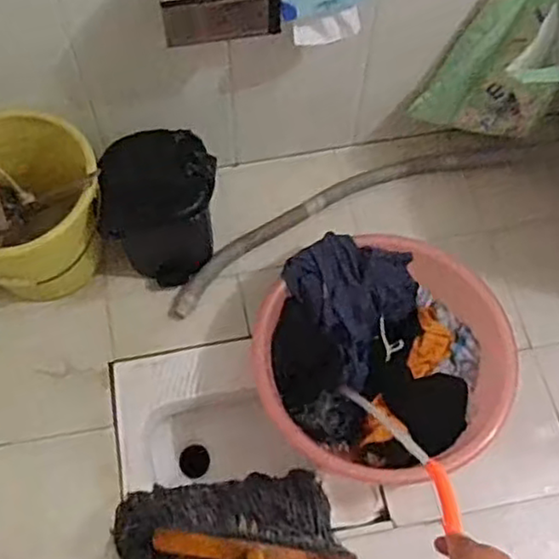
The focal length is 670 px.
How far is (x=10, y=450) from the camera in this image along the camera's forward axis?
4.552 feet

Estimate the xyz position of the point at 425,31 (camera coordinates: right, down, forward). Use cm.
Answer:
(33.0, -56.4, 153.4)

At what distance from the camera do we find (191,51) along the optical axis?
143.2 cm

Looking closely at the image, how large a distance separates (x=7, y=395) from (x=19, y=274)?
261mm

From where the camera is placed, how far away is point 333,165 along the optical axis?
1.714 meters

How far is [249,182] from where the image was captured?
168.2cm

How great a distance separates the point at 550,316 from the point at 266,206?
77.0 cm

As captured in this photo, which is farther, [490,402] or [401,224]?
[401,224]

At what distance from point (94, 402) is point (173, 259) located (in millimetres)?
365

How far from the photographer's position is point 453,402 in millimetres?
1406

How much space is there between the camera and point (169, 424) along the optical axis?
1.552 meters

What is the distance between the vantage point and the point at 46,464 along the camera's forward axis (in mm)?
1384

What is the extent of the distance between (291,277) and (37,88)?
67.6 cm

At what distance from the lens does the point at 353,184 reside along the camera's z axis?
1691 mm

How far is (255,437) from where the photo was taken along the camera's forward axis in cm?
157.5

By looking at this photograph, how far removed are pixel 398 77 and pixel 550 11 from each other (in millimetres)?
356

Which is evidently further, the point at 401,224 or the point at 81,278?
the point at 401,224

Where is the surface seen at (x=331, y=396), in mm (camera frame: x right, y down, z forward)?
(106, 243, 1401)

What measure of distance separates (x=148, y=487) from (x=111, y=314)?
1.297 feet

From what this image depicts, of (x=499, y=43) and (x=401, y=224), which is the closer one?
(x=499, y=43)

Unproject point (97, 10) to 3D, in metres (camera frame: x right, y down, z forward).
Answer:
(-0.350, -0.515, 1.276)
